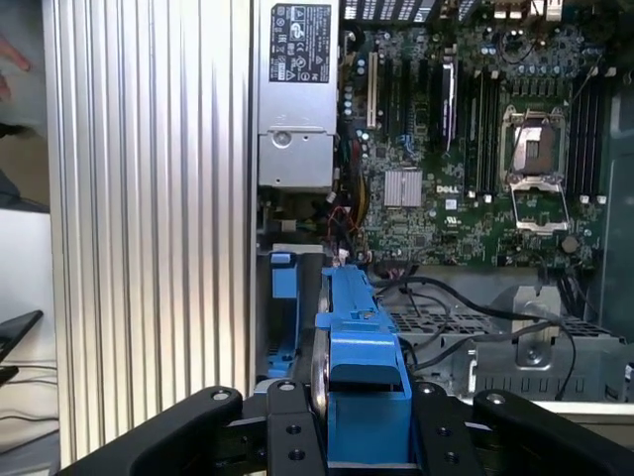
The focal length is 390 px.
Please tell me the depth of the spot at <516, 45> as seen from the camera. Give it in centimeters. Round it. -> approximately 45 cm
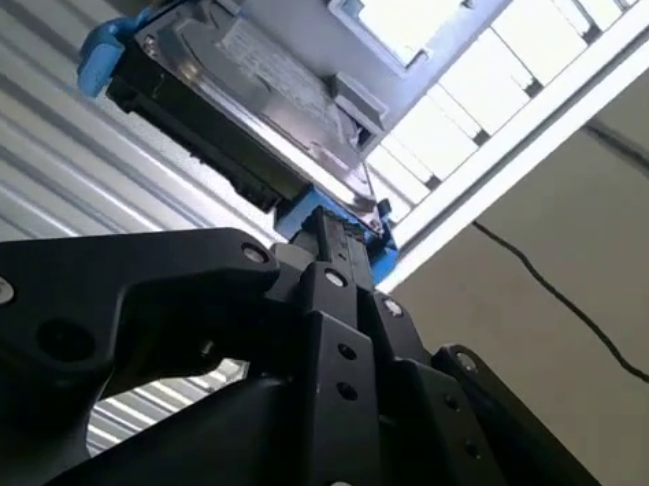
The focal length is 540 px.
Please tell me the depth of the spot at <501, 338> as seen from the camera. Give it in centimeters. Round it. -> approximately 135 cm
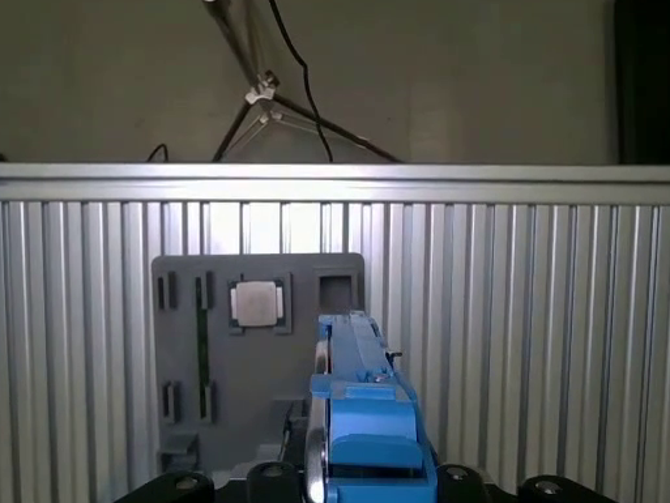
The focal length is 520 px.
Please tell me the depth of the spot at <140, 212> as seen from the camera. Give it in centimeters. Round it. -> approximately 50 cm
